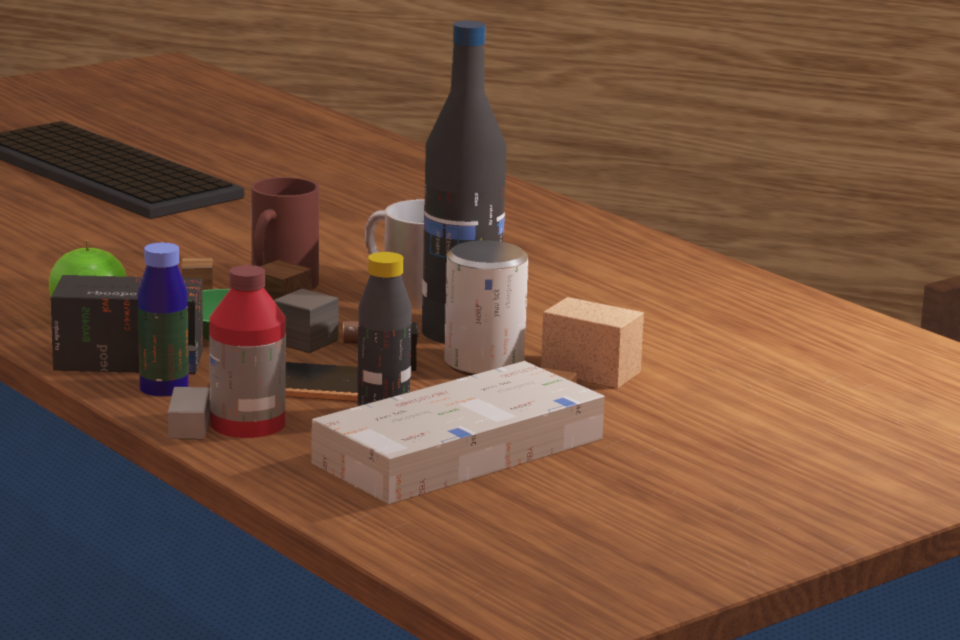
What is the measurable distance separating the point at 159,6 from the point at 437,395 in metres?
3.156

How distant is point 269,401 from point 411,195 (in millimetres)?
731

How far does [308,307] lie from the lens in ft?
7.482

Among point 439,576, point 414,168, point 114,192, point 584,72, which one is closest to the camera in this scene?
point 439,576

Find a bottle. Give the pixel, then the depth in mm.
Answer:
(461,173), 2266 mm

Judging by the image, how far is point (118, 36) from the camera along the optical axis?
16.894 ft

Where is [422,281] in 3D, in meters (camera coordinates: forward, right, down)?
(2.407, -0.056, -0.038)

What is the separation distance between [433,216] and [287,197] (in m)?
0.191

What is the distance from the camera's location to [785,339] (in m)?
2.363

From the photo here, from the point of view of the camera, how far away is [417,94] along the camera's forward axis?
4.962 metres

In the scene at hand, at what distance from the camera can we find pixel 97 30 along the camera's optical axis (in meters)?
5.161

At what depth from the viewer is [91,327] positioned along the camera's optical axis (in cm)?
221.6

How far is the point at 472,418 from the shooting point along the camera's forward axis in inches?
80.31

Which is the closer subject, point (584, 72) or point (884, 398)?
point (884, 398)

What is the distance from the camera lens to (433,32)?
490.9 centimetres

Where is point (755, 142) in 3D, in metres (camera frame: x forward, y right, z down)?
(4.755, 0.534, -0.344)

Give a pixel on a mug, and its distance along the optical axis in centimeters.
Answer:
(285, 223), 242.4 centimeters

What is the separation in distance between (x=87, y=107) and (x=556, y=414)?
1233 mm

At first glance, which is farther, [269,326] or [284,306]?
[284,306]
